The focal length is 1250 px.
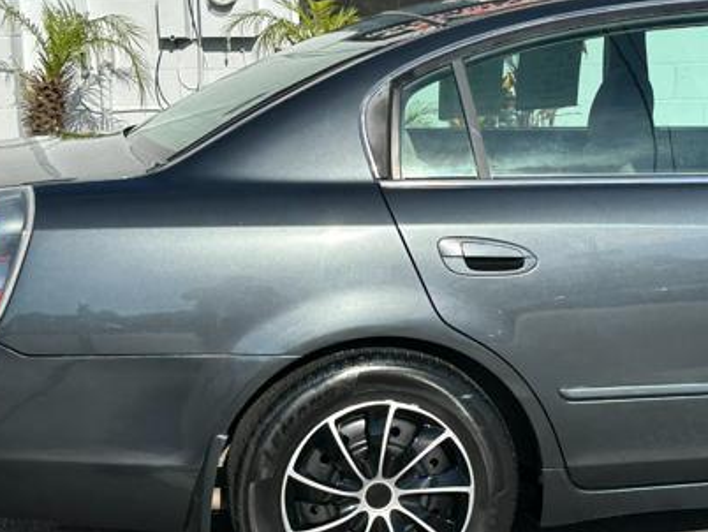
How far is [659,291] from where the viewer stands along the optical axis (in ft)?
10.5

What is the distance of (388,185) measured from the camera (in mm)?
3199

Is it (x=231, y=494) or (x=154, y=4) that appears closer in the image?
(x=231, y=494)

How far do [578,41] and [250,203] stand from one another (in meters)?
1.02

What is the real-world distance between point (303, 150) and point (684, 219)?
3.30ft

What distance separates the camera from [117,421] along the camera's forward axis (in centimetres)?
309

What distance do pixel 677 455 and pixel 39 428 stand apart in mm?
1656

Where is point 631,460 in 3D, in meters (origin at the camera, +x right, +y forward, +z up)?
(0.74, 3.30, -0.52)

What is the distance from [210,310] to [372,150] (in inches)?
23.4

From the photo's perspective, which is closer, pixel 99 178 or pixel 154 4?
pixel 99 178

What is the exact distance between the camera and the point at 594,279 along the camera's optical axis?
3.18 m

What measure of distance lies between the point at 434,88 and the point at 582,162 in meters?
0.44

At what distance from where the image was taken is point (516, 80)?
3.40m

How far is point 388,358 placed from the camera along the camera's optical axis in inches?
125

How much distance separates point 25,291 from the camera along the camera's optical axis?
3.04 metres

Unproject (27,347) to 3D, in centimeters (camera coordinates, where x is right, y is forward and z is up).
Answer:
(-79, 304, -20)

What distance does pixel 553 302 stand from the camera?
125 inches

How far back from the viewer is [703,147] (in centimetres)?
341

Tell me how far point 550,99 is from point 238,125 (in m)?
0.86

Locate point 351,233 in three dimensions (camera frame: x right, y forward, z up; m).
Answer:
(-0.01, 3.11, 0.08)

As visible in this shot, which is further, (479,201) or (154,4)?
(154,4)
